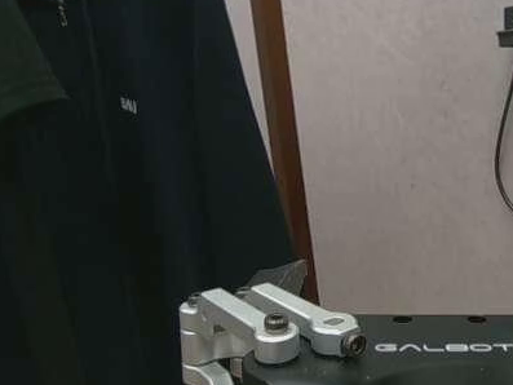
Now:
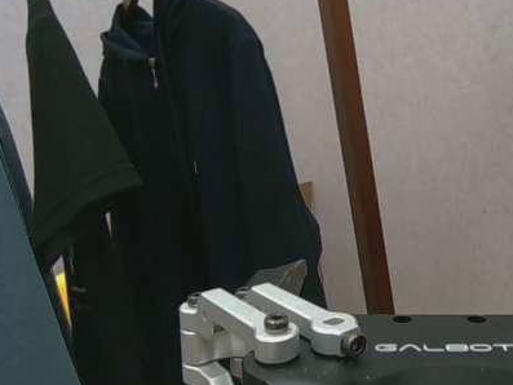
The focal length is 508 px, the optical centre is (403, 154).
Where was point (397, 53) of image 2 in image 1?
[331, 24]
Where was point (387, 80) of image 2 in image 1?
[320, 52]
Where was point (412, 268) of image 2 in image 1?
[341, 242]
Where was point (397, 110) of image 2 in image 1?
[329, 82]
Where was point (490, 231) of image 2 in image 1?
[418, 205]
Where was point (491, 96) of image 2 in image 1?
[423, 70]
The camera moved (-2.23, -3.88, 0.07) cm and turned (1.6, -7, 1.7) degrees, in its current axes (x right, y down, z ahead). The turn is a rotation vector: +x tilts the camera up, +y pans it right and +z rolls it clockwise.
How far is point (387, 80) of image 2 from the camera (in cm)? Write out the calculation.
Same point in image 1: (320, 52)
Lens distortion: small
Without the rotation = (320, 52) rotated by (-1.6, 7, -1.7) degrees = (380, 69)
Shift in y = 69 - 80 = -11 px
Pixels from centre = 69 - 154 = -85 px
Depth = (focal length * move down - pixels from centre * move ahead) / shift = (508 * (-3.88) - (-85) * 0.07) / (-11) = (-1971.04 - (-5.95)) / (-11) = -1965.09 / (-11) = 178.6 cm
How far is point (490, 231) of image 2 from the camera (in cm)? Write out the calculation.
Same point in image 1: (418, 205)
Lens distortion: small
Without the rotation = (418, 205) rotated by (-1.6, 7, -1.7) degrees = (483, 219)
Shift in y = 219 - 231 = -12 px
Pixels from centre = 219 - 154 = 65 px
Depth = (focal length * move down - pixels from centre * move ahead) / shift = (508 * (-3.88) - 65 * 0.07) / (-12) = (-1971.04 - 4.55) / (-12) = -1975.59 / (-12) = 164.6 cm
